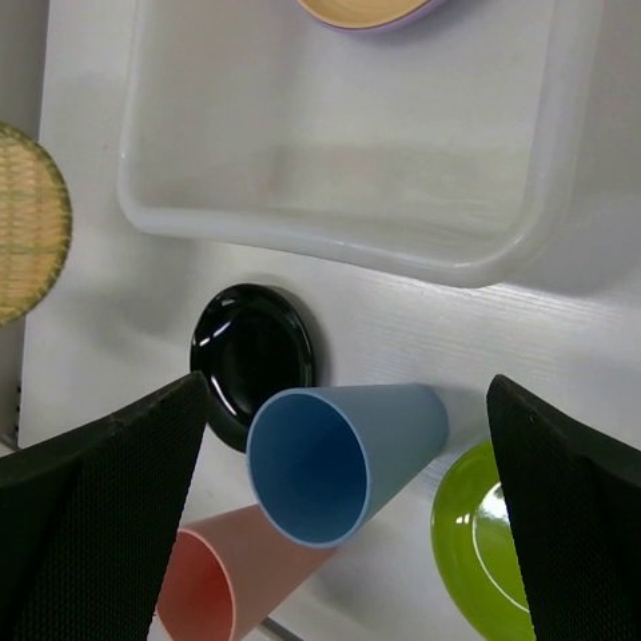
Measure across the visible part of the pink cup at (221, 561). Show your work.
True size ≈ 8.2 cm
Endpoints: (187, 525), (269, 613)
Size in pixels = √((269 − 187)² + (613 − 525)²) = 120 px
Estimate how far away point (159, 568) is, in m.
0.12
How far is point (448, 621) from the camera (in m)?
0.38
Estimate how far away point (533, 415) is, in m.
0.11
